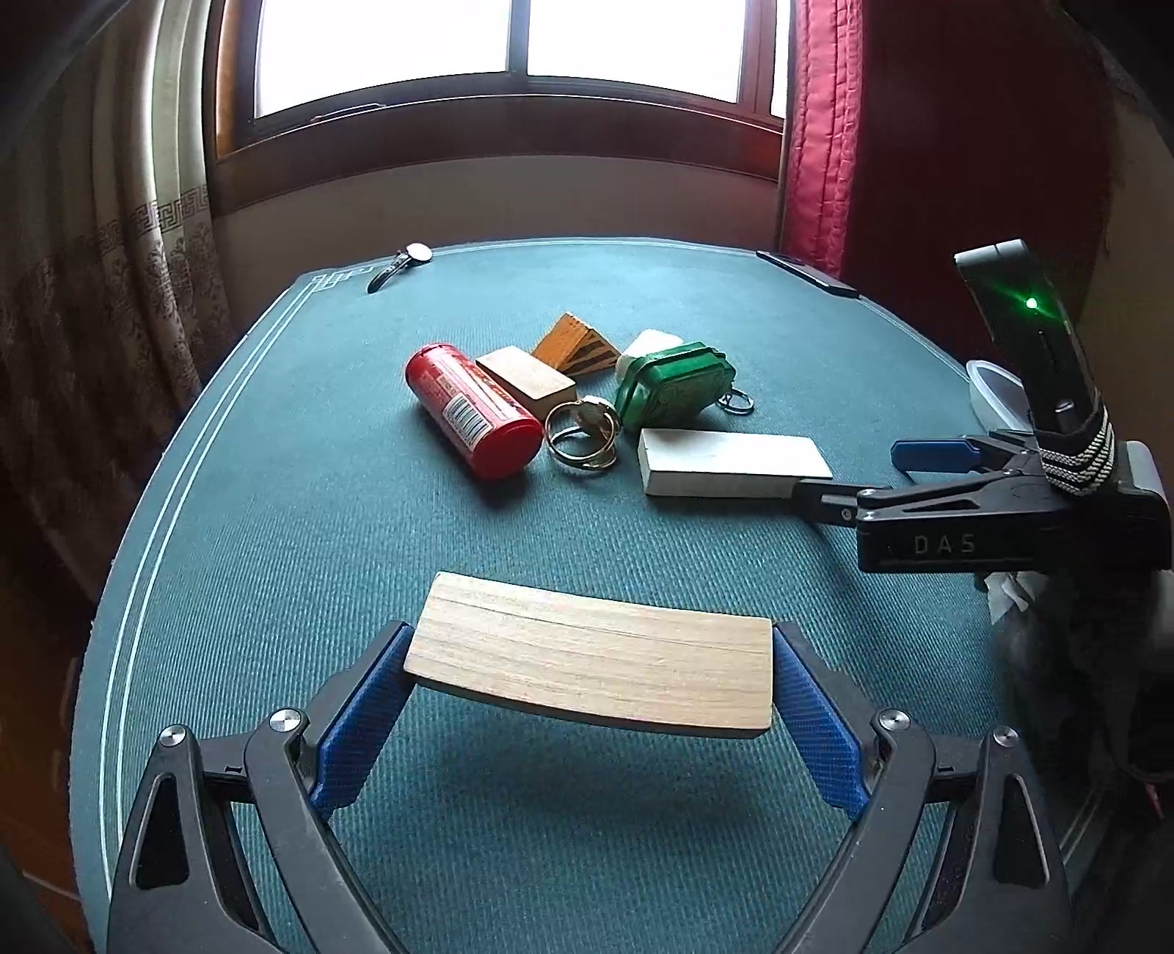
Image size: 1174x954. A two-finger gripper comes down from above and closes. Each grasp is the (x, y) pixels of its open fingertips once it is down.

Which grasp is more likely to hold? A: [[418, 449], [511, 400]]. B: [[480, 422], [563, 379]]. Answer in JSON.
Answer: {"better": "A", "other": "finger_hits_object"}

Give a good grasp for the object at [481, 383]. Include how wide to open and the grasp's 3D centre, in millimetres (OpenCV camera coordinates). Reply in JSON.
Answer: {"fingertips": [[396, 460], [542, 404]], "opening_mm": 78, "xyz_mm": [-55, -32, 207]}

